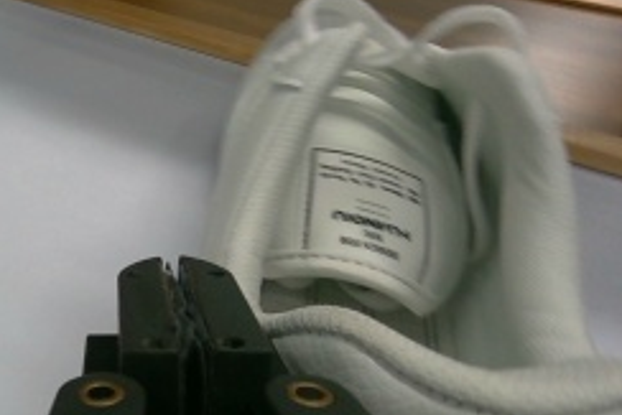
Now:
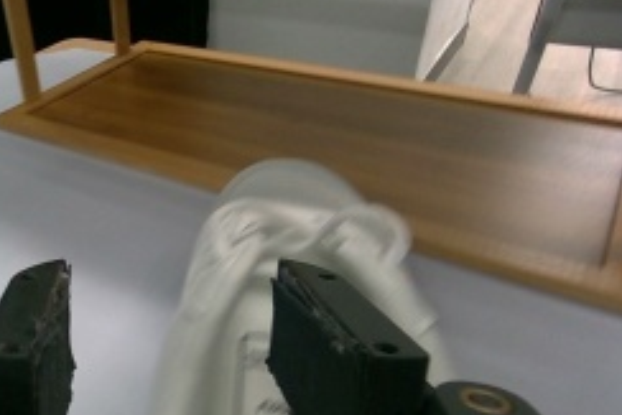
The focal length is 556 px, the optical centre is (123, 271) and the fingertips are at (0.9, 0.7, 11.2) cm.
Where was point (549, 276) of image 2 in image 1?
[579, 144]
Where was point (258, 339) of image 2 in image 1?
[331, 152]
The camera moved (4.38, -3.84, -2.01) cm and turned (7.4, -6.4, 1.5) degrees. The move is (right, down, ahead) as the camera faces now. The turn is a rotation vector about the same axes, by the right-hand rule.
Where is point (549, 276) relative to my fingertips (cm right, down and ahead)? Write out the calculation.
Match in image 1: (579, 144)
Lens distortion: small
Corrected for the turn = (579, 144) rotated by (-7.4, 6.4, -1.5) degrees = (678, 195)
Disparity in x = 678 - 549 = 129 px
Pixels from centre = 678 - 123 = 555 px
Depth = (focal length × move right - pixels from centre × move ahead) / disparity = (556 × 4.38 - 555 × (-2.01)) / 129 = (2435.28 - (-1115.55)) / 129 = 3550.83 / 129 = 27.5 cm
Right of the camera ≈ 21.3 cm
Down from the camera ≈ 0.2 cm
Offset = (right, down, depth) - fingertips = (21.3, 0.2, 27.5) - (0.9, 0.7, 11.2) = (20.4, -0.5, 16.3) cm
If I closed now, would that point be between the fingertips? no
